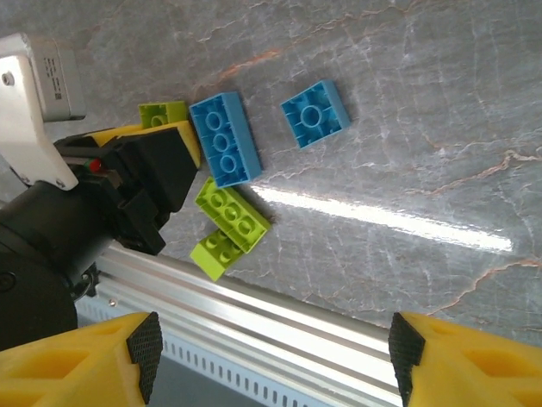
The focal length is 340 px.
Distance (the long blue lego near (222,140), the surface at (425,235)): 15.6 centimeters
the square blue lego near (315,113) vs the long blue lego near (222,140) closest: the square blue lego
depth at the surface at (335,34): 20.6 centimeters
lens-to-surface at (416,40) distance: 18.8 centimeters
nearer of the surface at (320,220) and the surface at (58,56): the surface at (58,56)
